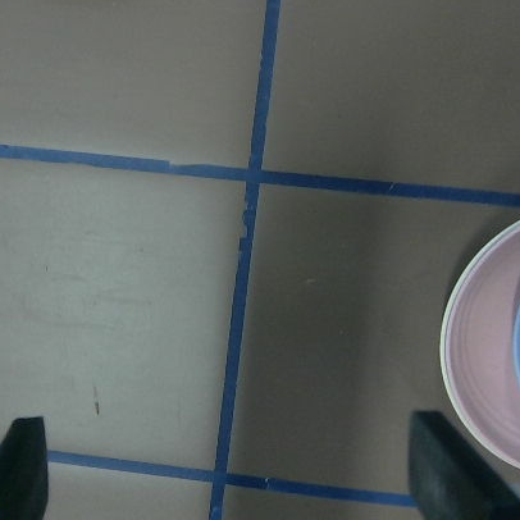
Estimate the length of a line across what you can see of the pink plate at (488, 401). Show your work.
Physical span ≈ 17.4 cm
Edge pixels: (512, 226), (512, 464)
Apparent span = 464 - 226 = 238 px
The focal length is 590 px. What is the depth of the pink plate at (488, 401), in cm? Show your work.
Depth = focal length · physical span / apparent span = 590 · 17.4 / 238 = 43.1 cm
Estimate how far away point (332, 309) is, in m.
0.455
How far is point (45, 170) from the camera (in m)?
0.460
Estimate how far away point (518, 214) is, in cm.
43.6
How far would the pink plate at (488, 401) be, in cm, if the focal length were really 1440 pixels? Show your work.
Depth = focal length · physical span / apparent span = 1440 · 17.4 / 238 = 105.3 cm
